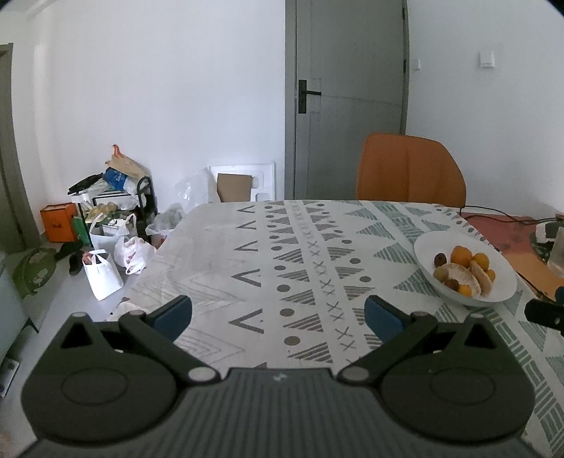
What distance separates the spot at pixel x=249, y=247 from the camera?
It's 18.5 in away.

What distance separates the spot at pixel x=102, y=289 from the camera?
It's 50.8 in away.

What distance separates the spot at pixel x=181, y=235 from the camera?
It's 20.2 in away.

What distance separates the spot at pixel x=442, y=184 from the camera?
It's 34.4 in away.

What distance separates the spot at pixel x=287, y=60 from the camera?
It's 57.6 in away.

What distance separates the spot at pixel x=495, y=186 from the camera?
It's 35.1 in away.

